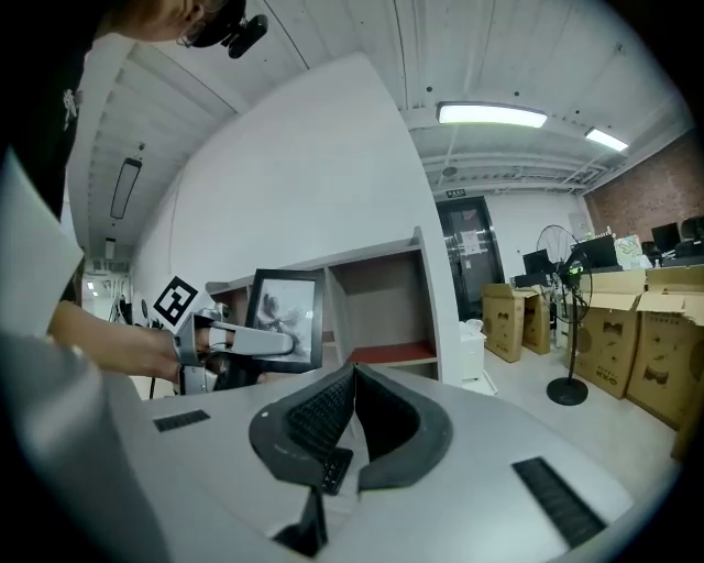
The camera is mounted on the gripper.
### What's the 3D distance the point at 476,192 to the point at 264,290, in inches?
158.7 in

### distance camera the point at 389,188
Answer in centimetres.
53.0 cm

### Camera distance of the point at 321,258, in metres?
0.577 m

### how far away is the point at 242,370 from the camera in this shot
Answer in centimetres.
18.8 cm

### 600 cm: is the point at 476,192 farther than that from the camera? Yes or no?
No

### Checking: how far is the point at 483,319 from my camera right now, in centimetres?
233.3 cm

